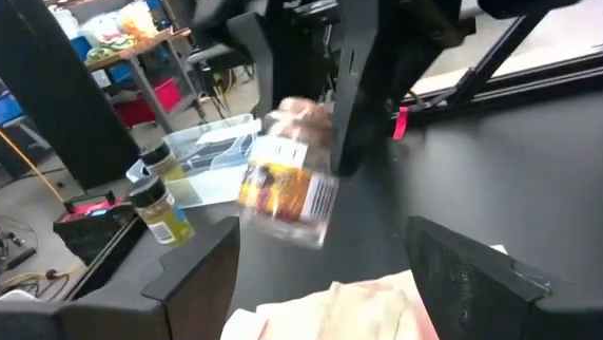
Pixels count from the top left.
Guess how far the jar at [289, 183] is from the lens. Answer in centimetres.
The camera is 13.4 cm from the jar at [289, 183].
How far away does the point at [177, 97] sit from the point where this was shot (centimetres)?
Looks like 316.6 cm.
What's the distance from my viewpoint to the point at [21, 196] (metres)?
About 3.661 m from the camera.
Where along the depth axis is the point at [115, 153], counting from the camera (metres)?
I'd say 2.707 m.
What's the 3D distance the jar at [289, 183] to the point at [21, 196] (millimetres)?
4704 mm
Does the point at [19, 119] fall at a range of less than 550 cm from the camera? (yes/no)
Yes.
